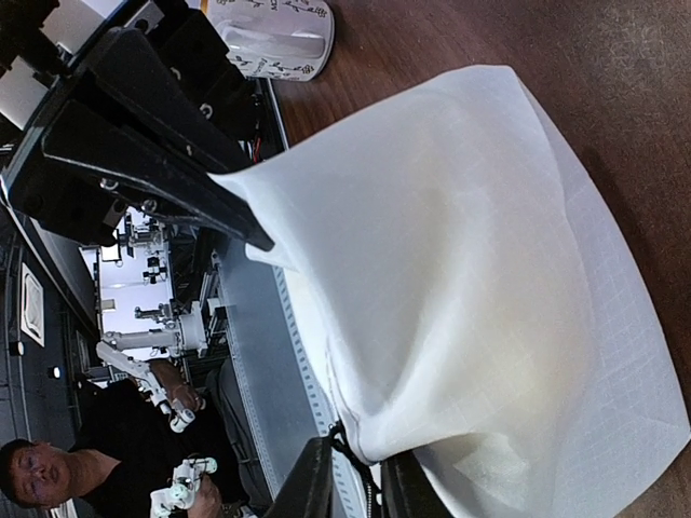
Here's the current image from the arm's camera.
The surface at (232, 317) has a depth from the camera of 29 in.
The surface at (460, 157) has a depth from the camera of 4 in.
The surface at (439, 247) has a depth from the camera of 4 in.
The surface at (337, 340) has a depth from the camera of 3 in.
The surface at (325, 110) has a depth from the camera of 13 in.
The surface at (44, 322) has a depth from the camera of 136 in.
